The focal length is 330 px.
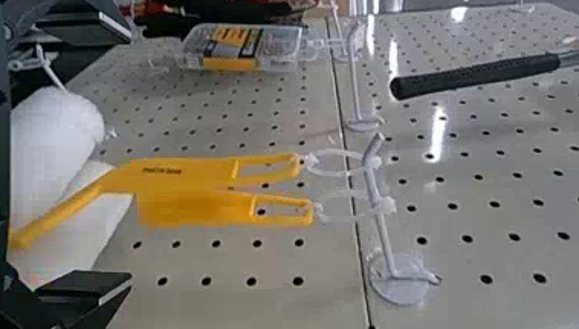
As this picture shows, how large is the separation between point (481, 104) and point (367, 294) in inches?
9.82

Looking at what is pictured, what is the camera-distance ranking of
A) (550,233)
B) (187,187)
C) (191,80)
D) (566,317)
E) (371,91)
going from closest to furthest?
1. (187,187)
2. (566,317)
3. (550,233)
4. (371,91)
5. (191,80)

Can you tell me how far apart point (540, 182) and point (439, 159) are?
0.071 metres

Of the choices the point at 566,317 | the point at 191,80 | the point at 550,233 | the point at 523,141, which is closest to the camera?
the point at 566,317

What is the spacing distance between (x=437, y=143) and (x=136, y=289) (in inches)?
10.39

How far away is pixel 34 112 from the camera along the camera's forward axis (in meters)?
0.163

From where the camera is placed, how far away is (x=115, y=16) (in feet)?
0.436

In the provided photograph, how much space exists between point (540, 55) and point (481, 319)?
0.219m

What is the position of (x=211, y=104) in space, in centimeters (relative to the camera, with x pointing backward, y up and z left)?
(-39.3, 7.1, 9.3)

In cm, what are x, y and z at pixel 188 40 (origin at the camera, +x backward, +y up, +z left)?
(-28.4, 10.8, 8.8)

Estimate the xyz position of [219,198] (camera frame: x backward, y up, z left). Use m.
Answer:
(-0.160, -0.016, 0.034)

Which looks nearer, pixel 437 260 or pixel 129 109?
pixel 437 260

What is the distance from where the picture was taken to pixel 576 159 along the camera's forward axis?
0.858 ft

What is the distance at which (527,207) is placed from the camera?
0.230 m

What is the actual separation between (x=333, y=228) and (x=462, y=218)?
0.089 meters

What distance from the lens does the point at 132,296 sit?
0.207 metres

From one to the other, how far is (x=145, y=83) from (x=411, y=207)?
390mm

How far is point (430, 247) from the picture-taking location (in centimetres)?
21.4

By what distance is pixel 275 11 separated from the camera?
0.388m

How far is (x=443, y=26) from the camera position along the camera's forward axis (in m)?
0.555

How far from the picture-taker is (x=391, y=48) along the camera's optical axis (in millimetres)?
490

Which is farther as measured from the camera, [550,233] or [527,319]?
[550,233]

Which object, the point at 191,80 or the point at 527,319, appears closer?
the point at 527,319
